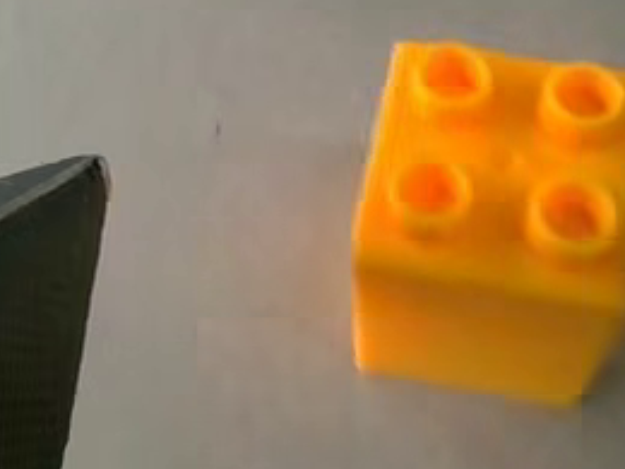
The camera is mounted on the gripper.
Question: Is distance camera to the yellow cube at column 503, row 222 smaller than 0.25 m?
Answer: Yep

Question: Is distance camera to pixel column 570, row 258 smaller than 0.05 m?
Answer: Nope

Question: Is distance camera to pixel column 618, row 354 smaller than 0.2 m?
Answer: Yep

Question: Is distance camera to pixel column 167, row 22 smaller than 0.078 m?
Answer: Nope

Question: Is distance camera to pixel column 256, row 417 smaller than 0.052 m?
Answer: Nope

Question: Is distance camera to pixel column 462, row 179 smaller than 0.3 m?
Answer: Yep

